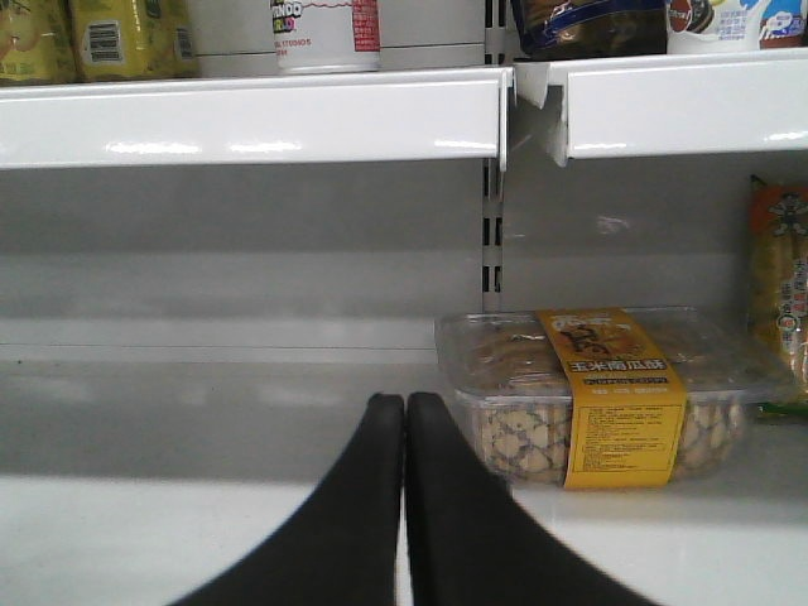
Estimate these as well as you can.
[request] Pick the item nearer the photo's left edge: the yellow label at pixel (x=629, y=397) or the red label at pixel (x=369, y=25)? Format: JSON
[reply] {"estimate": "the red label"}
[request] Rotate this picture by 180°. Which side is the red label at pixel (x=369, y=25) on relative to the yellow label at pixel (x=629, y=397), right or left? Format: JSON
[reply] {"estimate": "right"}
